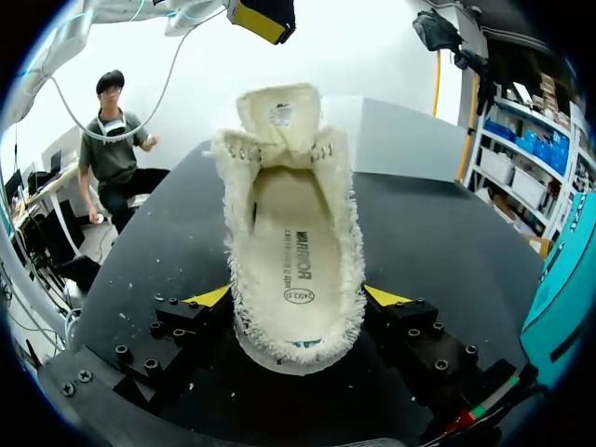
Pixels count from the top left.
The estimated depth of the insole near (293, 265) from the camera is 128 mm.
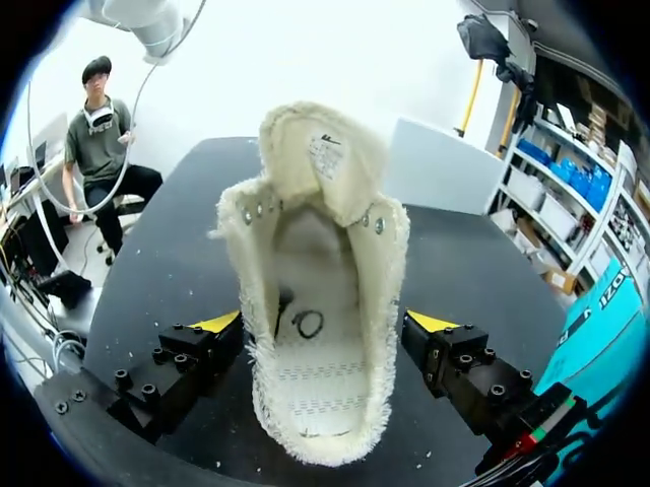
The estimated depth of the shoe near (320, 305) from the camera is 162 mm.
